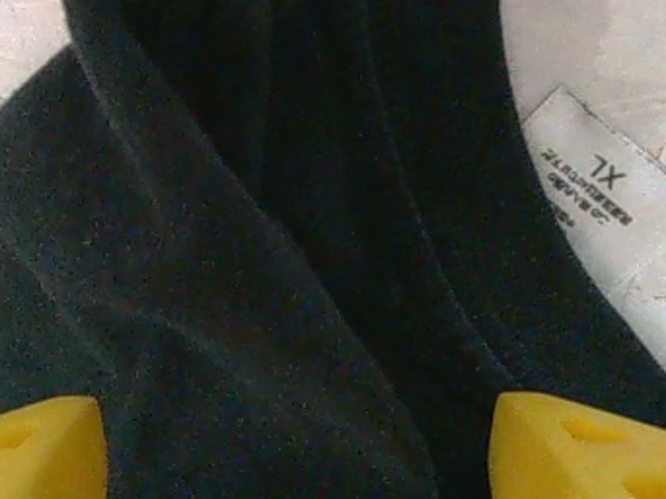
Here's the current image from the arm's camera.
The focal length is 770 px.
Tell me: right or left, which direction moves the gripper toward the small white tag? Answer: right
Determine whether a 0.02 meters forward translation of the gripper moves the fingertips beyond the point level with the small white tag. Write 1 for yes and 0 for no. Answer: 0
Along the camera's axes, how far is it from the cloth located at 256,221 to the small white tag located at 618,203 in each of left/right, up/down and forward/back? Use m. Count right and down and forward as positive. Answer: [0.057, -0.002, 0.008]
